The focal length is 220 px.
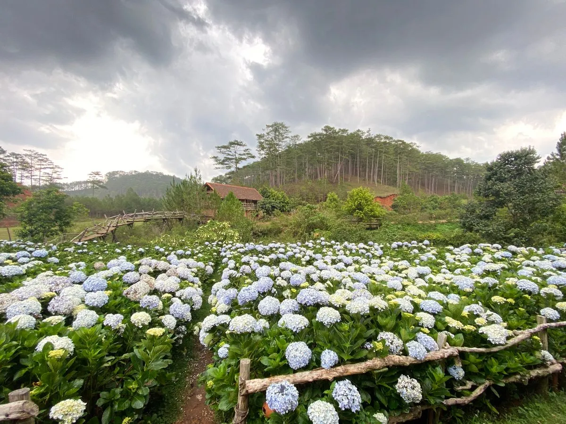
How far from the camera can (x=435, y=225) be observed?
1909cm

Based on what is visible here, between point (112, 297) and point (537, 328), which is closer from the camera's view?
point (537, 328)

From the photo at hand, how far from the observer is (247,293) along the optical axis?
300 cm

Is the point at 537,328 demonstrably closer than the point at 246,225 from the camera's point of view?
Yes

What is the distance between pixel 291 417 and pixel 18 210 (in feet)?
64.9

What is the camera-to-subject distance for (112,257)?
5871 millimetres

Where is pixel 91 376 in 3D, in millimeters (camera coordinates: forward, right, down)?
(2127, -1859, 1594)

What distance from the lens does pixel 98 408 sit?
223cm

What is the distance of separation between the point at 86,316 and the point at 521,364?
4.87 m

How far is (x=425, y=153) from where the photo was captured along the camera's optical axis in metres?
51.9

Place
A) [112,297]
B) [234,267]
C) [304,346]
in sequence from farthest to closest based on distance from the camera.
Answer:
[234,267] → [112,297] → [304,346]

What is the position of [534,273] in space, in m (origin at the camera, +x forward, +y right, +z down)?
(3.92, 4.50, 1.09)

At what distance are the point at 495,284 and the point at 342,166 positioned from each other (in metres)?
46.9

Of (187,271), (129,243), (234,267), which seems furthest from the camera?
(129,243)

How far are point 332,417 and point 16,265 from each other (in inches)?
234

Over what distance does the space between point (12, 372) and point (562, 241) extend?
15762mm

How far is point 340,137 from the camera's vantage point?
43125 mm

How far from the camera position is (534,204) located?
29.7ft

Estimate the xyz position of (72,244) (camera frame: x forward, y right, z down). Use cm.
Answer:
(770, -739, 115)

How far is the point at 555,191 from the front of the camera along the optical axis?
10.6 m

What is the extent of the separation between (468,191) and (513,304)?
69.4 m

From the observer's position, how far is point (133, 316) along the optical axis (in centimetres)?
272

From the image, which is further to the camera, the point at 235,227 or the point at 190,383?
the point at 235,227
